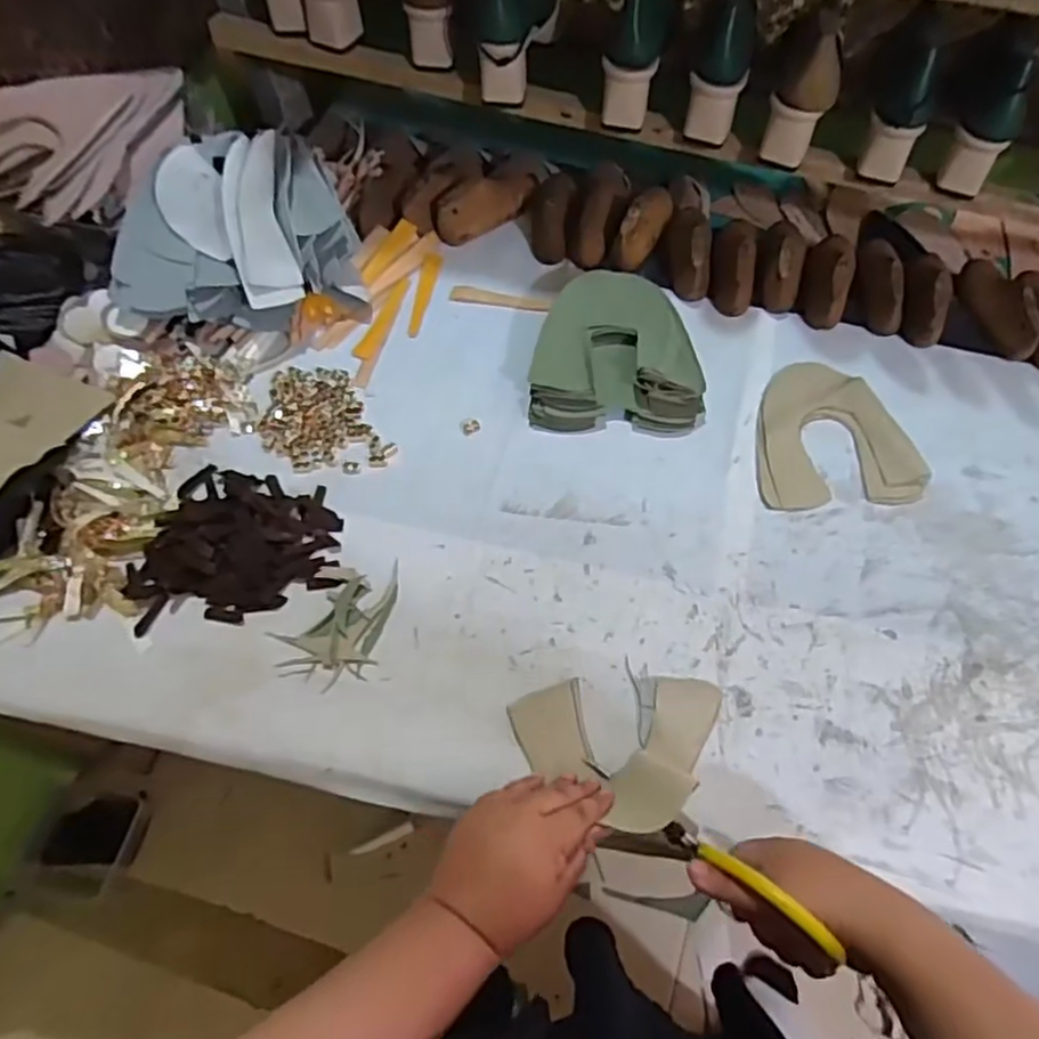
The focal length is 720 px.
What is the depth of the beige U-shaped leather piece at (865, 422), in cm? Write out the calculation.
Edges: (756, 467), (929, 468)
Physical size: about 17.5 cm
Apparent size = sqrt((929 - 756)^2 + (468 - 467)^2) = 173 px
Depth = focal length * physical size / apparent size = 720 * 17.5 / 173 = 72.8 cm
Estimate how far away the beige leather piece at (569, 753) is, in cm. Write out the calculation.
Edges: (506, 712), (718, 712)
Physical size: about 16.3 cm
Apparent size = 718 - 506 = 212 px
Depth = focal length * physical size / apparent size = 720 * 16.3 / 212 = 55.4 cm
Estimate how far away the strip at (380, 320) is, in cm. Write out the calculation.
Edges: (409, 277), (360, 360)
Physical size: about 10.6 cm
Apparent size = sqrt((409 - 360)^2 + (360 - 277)^2) = 96 px
Depth = focal length * physical size / apparent size = 720 * 10.6 / 96 = 79.5 cm
